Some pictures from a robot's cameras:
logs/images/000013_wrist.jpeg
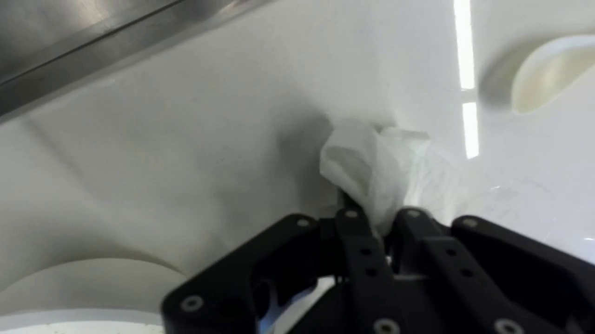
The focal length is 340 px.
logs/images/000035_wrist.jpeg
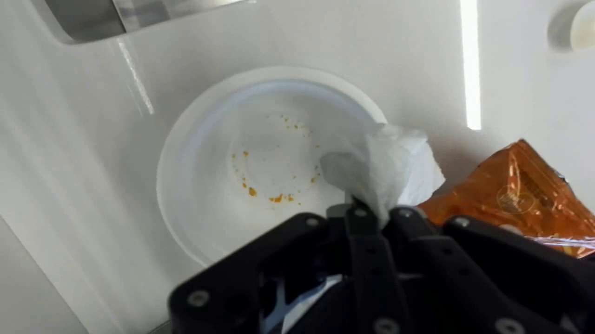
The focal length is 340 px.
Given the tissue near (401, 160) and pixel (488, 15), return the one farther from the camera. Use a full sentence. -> Of the tissue near (401, 160) and pixel (488, 15), the more remote from the camera is pixel (488, 15).
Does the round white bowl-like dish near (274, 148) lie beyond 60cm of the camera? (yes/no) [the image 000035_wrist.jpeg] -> No.
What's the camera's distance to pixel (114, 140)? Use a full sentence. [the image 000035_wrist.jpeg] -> Pixel (114, 140) appears at a camera distance of 24.4cm.
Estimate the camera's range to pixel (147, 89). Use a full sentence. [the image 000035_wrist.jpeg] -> Measured from the camera, pixel (147, 89) is 23.5cm away.
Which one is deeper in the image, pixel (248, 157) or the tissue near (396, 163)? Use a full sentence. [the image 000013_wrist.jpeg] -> As for the tissue near (396, 163) and pixel (248, 157), the farther away is pixel (248, 157).
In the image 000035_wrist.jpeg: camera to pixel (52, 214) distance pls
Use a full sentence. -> The photo places pixel (52, 214) at a depth of 25.7cm.
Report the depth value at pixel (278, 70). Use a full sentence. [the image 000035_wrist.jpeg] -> The distance from the camera to pixel (278, 70) is 24.4cm.
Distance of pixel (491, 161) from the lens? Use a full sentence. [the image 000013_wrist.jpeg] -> Along the camera's viewing axis, pixel (491, 161) is 20.1cm out.
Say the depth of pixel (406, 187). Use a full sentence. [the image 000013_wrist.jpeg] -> Along the camera's viewing axis, pixel (406, 187) is 14.0cm out.
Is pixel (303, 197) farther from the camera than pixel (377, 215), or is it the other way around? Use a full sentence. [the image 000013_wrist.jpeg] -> Of pixel (303, 197) and pixel (377, 215), the one farther from the camera is pixel (303, 197).
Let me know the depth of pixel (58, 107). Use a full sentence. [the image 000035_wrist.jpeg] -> Along the camera's viewing axis, pixel (58, 107) is 23.0cm out.
